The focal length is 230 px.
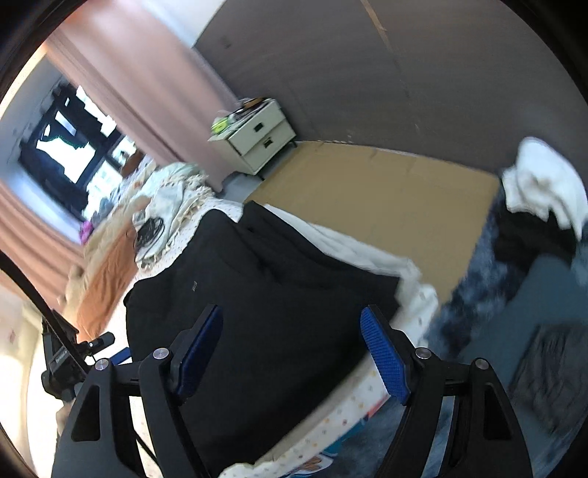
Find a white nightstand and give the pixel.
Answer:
(257, 135)

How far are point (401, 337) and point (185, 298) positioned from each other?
30.1 cm

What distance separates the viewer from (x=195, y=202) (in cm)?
70.3

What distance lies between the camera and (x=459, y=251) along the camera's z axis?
1.967 feet

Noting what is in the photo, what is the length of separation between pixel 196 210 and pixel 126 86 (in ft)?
3.253

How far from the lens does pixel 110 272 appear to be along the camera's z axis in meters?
0.708

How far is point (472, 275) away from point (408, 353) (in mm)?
680

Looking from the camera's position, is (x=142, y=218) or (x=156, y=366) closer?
(x=156, y=366)

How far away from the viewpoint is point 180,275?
345 mm

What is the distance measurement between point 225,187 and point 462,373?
67.37 inches

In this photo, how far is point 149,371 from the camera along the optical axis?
0.062 m

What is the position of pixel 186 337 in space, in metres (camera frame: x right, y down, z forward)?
(-0.044, 0.038, 0.087)

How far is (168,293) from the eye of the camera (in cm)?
33.1

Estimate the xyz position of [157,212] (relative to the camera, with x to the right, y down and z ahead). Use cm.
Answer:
(-49.4, -13.4, 75.8)

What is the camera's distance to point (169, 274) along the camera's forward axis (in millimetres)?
357

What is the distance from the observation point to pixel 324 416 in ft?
0.781

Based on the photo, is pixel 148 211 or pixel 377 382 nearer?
pixel 377 382

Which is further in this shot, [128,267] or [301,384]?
[128,267]
